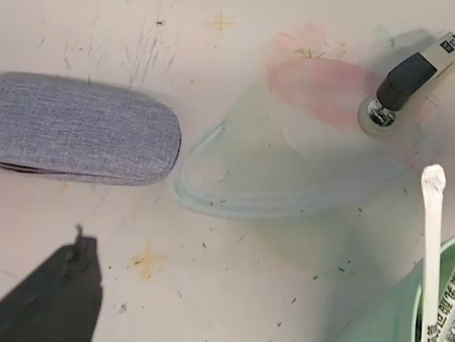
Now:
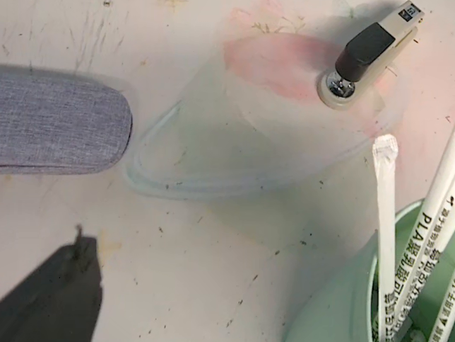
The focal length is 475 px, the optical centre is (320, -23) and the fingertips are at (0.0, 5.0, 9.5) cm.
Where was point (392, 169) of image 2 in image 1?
[439, 199]
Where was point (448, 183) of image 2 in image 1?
out of view
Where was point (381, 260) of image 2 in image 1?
[426, 291]
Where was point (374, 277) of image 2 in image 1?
[418, 309]
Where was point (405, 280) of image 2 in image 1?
[448, 314]
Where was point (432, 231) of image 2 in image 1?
out of view
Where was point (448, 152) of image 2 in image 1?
out of view
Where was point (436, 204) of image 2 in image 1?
out of view
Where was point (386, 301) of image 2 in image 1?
[428, 334]
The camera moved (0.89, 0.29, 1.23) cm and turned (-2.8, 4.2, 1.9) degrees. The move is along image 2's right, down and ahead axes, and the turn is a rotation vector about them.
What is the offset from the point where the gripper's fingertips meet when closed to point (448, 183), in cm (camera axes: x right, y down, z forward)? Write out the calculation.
Match in image 1: out of view, so can't triangulate
Depth by eye ≈ 22.7 cm
Right of the camera ≈ 6.1 cm
Down from the camera ≈ 9.1 cm
From the fingertips = (right, down, depth) − fingertips = (6.1, 9.1, 22.7) − (0.0, 5.0, 9.5) = (6.1, 4.1, 13.2) cm
Between the fingers? no
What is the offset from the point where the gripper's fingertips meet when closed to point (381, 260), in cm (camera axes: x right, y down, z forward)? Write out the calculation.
Match in image 1: (426, 291)
Lens distortion: small
With the camera's turn undone = (426, 291) rotated by (2.8, -4.2, -1.9) degrees = (397, 252)
Shift in x = 397 − 381 = 16 px
Pixels from centre = 397 − 320 = 77 px
Depth = (focal length × move right − pixels from centre × move ahead) ÷ shift = (475 × 0.89 − 77 × 1.23) ÷ 16 = (422.75 − 94.71) ÷ 16 = 328.04 ÷ 16 = 20.5 cm
Right of the camera ≈ 2.7 cm
Down from the camera ≈ 11.3 cm
From the fingertips = (right, down, depth) − fingertips = (2.7, 11.3, 20.5) − (0.0, 5.0, 9.5) = (2.7, 6.3, 11.0) cm
Between the fingers? no
